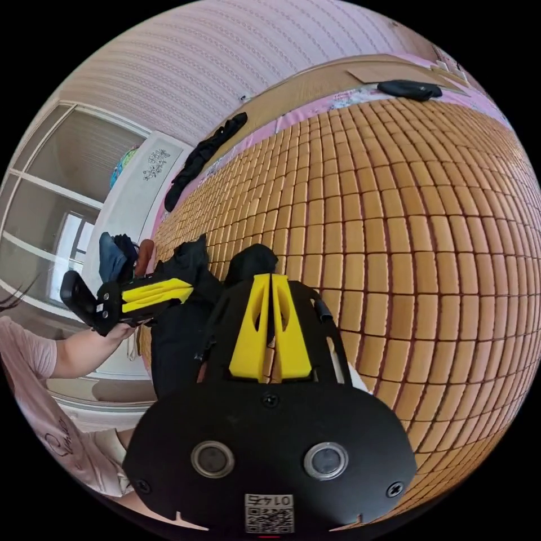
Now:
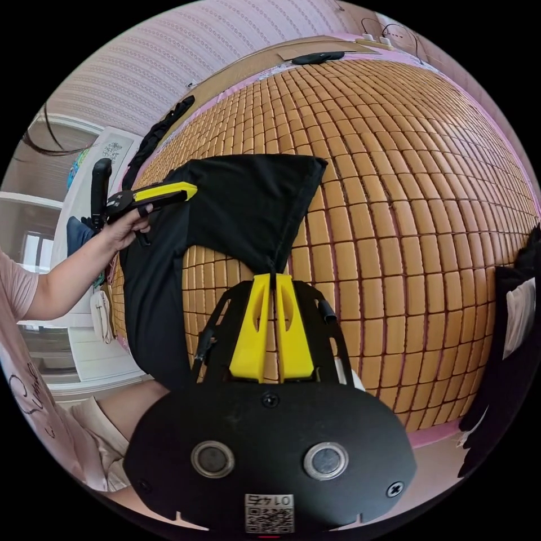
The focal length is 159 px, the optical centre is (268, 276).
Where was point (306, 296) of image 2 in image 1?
on the gripper
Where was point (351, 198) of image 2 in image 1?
[425, 444]
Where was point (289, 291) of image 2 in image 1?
moved
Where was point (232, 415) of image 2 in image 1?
on the gripper
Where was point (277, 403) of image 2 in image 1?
on the gripper
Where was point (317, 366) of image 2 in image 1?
on the gripper
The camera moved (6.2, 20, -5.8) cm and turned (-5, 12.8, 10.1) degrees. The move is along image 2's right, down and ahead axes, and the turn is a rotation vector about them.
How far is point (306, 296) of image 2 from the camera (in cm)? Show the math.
Same point in image 1: it moves with the camera, so can't triangulate
Depth by eye ≈ 9.4 cm
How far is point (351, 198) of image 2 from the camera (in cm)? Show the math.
Same point in image 1: (425, 444)
Lens distortion: too large to triangulate
Depth by eye ≈ 14.2 cm
